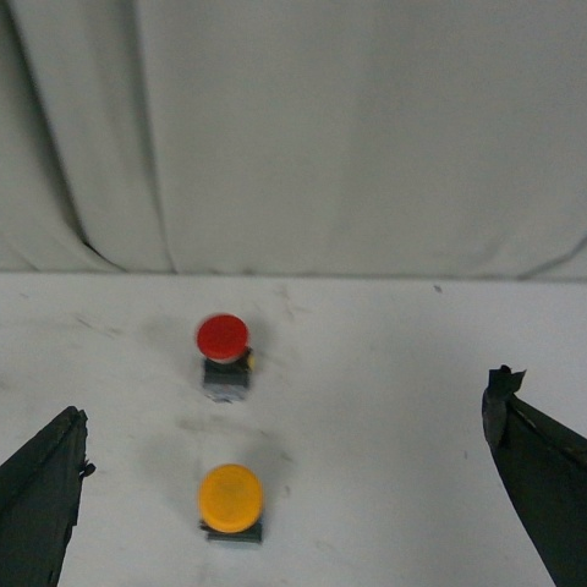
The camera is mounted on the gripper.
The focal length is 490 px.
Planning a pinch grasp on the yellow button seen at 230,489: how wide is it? Around 3.6 centimeters across.
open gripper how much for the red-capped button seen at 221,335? Looks like 3.6 centimeters.
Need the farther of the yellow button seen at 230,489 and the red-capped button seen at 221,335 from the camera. The red-capped button, I'd say.
